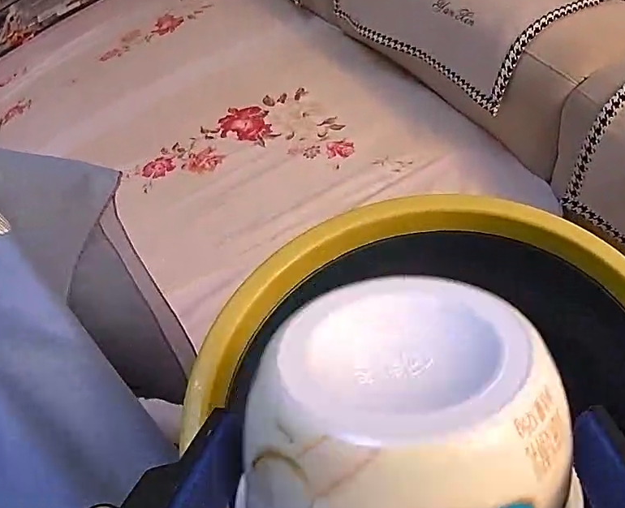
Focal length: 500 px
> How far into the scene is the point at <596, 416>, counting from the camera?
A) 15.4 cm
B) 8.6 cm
B
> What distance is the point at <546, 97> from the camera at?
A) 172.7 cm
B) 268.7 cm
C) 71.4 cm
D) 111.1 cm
C
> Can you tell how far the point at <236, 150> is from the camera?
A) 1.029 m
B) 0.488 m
A
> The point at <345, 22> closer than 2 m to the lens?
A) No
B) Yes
B
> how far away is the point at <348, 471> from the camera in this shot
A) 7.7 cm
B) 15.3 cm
A
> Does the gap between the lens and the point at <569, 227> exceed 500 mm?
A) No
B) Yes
A
